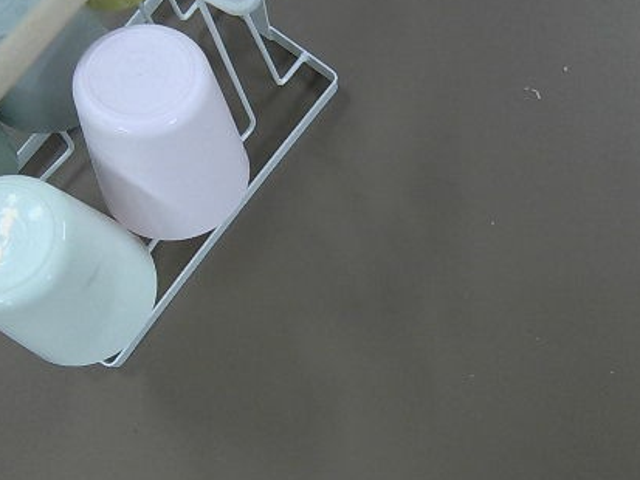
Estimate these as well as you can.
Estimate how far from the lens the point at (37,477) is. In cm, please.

42.1

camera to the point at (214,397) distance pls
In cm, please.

43.0

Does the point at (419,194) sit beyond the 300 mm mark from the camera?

Yes.

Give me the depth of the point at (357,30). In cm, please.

48.1

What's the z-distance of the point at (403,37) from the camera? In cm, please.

48.0

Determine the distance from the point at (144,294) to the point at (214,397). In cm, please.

10.7

